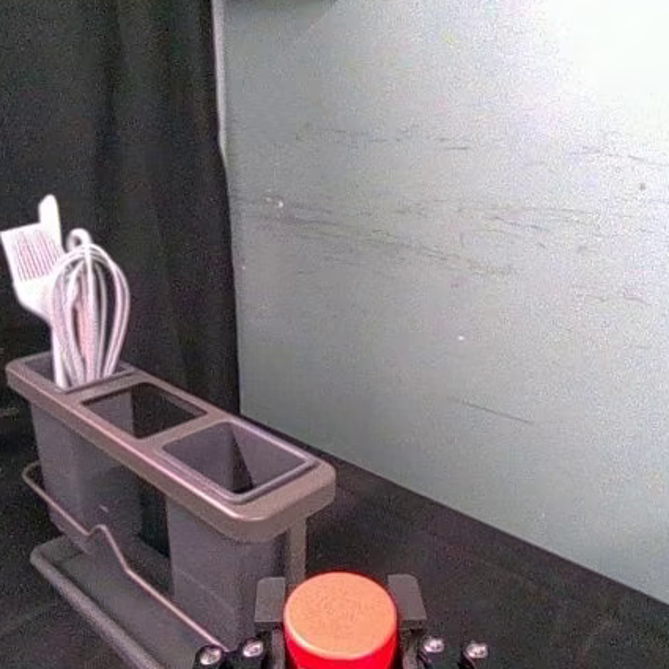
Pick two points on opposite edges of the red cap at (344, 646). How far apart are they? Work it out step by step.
Real span ≈ 2.3 cm
Opposite edges: (285, 646), (397, 646)
Span in the image = 397 - 285 = 112 px
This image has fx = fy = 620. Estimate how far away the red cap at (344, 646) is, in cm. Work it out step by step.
Distance from the camera = focal length · real span / span in the image = 620 · 2.3 / 112 = 12.7 cm
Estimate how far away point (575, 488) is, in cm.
77.8
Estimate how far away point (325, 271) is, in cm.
94.1
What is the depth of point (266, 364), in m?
1.092
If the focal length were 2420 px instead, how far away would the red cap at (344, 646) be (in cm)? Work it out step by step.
Distance from the camera = focal length · real span / span in the image = 2420 · 2.3 / 112 = 49.7 cm
